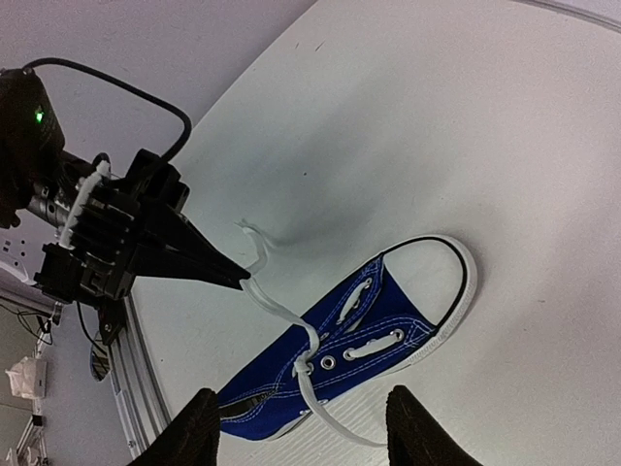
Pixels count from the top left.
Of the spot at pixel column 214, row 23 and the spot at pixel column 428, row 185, the spot at pixel column 428, row 185 is lower.
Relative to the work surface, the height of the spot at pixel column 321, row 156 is 0.0 centimetres.
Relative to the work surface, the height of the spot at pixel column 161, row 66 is 12.8 centimetres.
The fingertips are 17.0 centimetres off the work surface.
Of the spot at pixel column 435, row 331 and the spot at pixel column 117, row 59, the spot at pixel column 435, row 331 is lower.
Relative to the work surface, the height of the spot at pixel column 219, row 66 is 4.0 centimetres.
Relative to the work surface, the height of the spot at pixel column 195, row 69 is 7.4 centimetres.
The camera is 26.2 centimetres above the work surface.
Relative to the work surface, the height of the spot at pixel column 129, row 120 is 10.9 centimetres.
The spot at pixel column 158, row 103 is 8.5 centimetres above the work surface.
